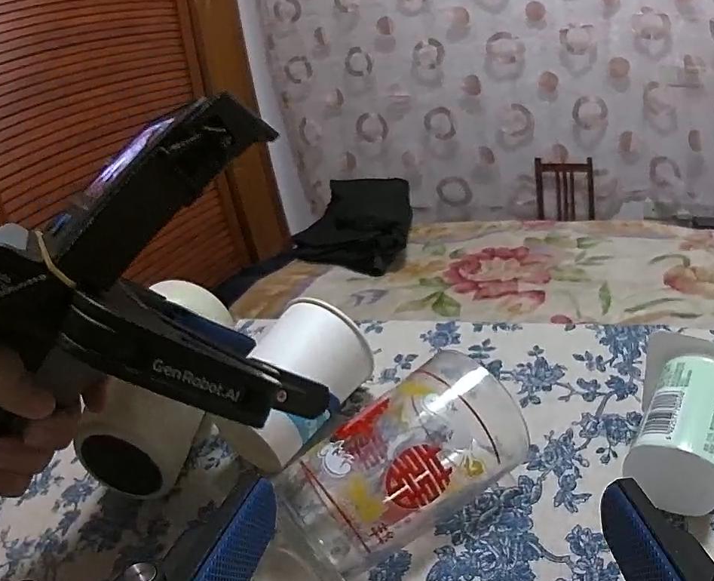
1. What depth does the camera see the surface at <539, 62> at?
I'd say 162.5 cm.
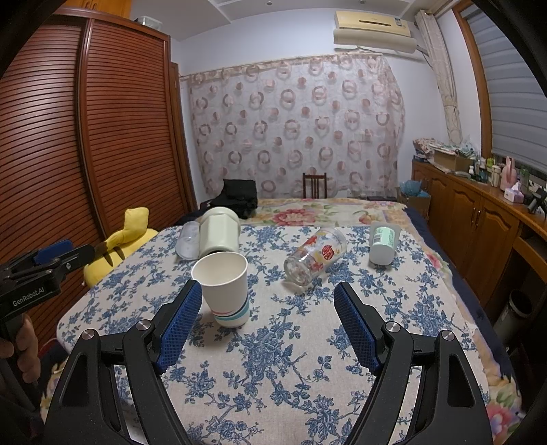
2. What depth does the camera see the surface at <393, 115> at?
I'd say 160.4 cm.
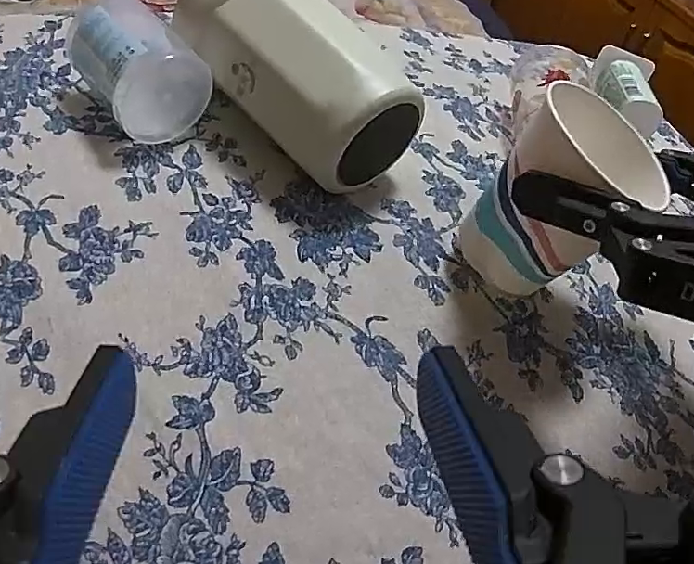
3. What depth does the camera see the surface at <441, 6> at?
I'd say 125.4 cm.
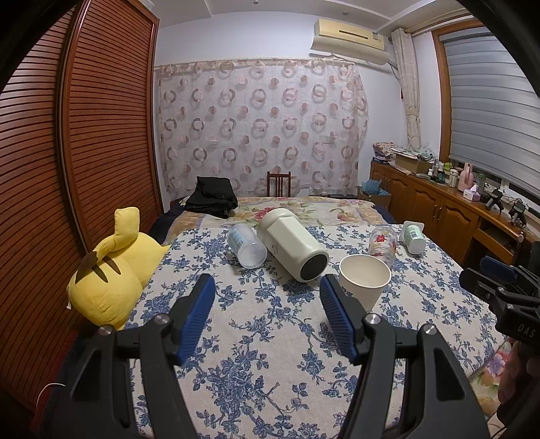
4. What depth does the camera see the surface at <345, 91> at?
I'd say 176.8 cm.
